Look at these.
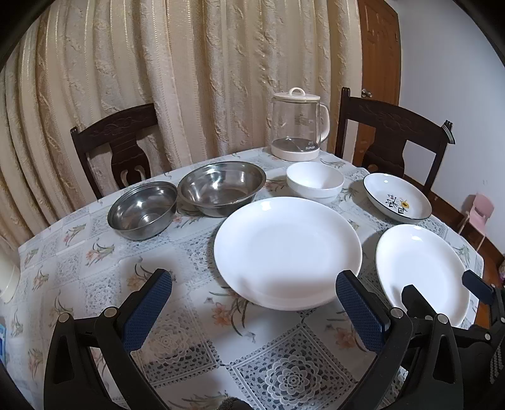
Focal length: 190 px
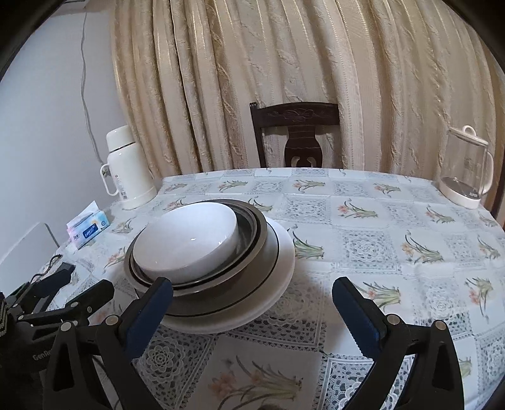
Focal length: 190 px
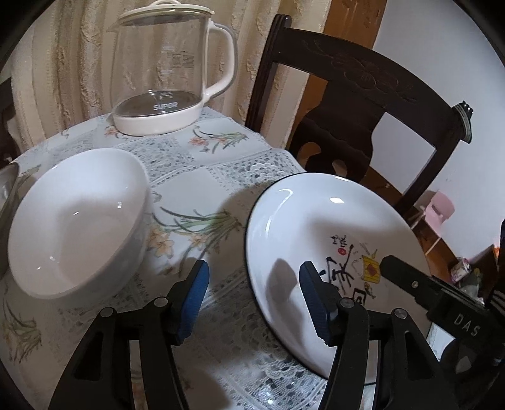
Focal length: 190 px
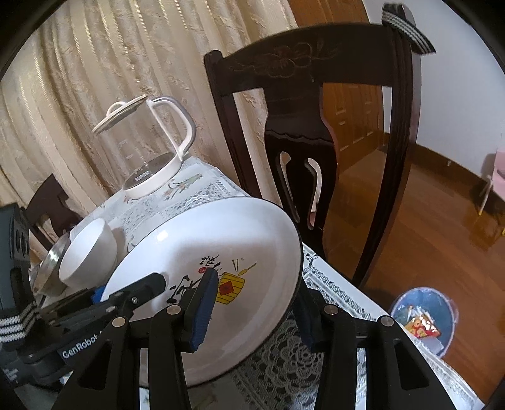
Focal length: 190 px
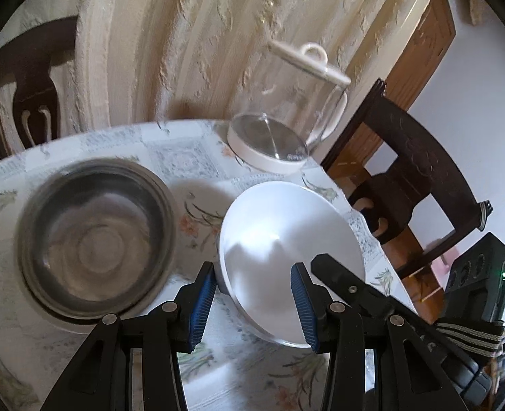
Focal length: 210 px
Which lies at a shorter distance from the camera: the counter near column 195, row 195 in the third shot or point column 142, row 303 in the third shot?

point column 142, row 303 in the third shot

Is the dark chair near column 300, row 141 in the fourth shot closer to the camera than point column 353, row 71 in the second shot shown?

yep

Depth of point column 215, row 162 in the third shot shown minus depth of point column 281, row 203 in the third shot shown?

60 millimetres

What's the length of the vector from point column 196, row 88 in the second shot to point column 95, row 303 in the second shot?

876 millimetres

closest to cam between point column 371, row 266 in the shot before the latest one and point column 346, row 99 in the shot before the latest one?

point column 371, row 266 in the shot before the latest one

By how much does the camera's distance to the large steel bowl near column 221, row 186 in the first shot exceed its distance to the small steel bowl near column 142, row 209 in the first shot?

56 millimetres

